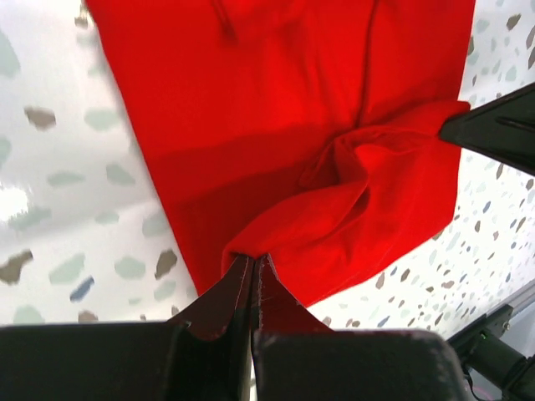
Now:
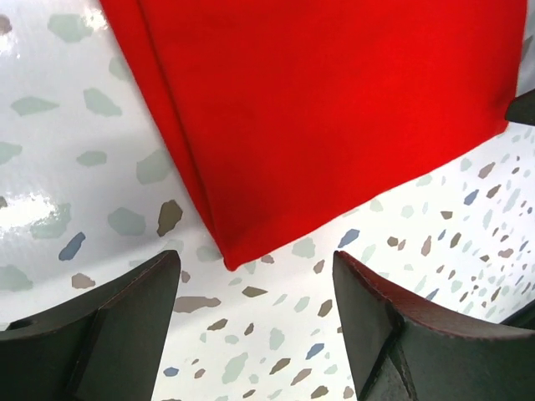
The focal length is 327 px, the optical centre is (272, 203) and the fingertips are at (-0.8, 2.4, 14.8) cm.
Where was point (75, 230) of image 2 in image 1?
[86, 275]
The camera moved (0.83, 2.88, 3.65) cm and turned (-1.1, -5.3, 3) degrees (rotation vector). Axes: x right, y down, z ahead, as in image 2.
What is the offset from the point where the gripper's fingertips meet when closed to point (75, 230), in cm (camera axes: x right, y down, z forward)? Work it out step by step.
Match in image 1: (86, 275)
Lens distortion: small
With the camera's turn undone = (86, 275) rotated by (1.1, 5.3, -3) degrees = (128, 274)
Disparity in x = 128 − 75 = 53 px
Pixels from centre = 128 − 272 = -144 px
Depth = (focal length × move right − pixels from centre × move ahead) / disparity = (327 × 0.83 − (-144) × 3.65) / 53 = (271.41 − (-525.6)) / 53 = 797.01 / 53 = 15.0 cm
Right of the camera ≈ -9.2 cm
Down from the camera ≈ 1.3 cm
From the fingertips = (right, down, depth) − fingertips = (-9.2, 1.3, 15.0) − (-0.8, 2.4, 14.8) = (-8.4, -1.1, 0.2) cm
Between the fingers? no
